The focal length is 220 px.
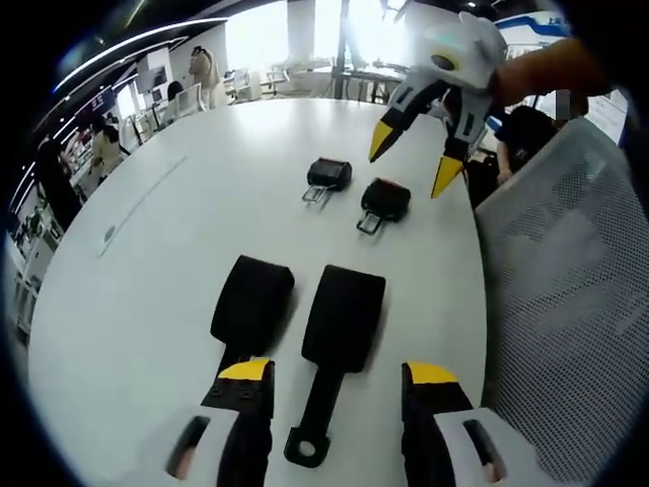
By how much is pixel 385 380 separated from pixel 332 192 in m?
0.21

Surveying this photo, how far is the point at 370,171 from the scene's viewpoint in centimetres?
27.7

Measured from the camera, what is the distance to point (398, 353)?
148mm

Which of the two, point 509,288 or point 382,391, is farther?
point 509,288

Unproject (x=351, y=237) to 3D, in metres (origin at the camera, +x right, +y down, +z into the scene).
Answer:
(0.016, -0.020, 0.209)

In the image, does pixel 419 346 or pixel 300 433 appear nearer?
pixel 300 433

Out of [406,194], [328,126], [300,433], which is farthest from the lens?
[328,126]

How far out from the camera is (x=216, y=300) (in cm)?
16.6

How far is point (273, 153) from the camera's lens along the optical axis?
0.31 metres

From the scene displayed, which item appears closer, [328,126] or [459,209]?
[459,209]

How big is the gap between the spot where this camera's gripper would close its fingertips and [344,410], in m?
0.05

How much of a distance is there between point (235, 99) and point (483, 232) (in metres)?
4.38

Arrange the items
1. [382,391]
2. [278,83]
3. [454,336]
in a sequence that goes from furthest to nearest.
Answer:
1. [278,83]
2. [454,336]
3. [382,391]

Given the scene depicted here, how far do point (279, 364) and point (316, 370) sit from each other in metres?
0.03

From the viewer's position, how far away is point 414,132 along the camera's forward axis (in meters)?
0.40

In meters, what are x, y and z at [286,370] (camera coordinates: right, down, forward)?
(-0.035, 0.081, 0.139)

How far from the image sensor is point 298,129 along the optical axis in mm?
373

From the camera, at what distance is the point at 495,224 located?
217 mm

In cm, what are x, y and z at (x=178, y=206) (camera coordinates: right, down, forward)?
(-21.8, -7.3, 23.7)

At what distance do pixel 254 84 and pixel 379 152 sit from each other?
14.262ft

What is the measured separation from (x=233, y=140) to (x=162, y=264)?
297 mm

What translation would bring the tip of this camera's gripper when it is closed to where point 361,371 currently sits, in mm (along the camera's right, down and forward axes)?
(16, 23, 25)

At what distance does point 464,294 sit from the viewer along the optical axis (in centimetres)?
17.5

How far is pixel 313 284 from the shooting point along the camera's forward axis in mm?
179

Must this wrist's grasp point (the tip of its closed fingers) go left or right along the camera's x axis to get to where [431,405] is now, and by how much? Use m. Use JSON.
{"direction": "right", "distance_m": 0.034}

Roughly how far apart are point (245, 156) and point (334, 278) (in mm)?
279

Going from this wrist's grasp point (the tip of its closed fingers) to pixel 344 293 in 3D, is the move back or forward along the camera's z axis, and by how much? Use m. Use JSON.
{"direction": "forward", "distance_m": 0.030}
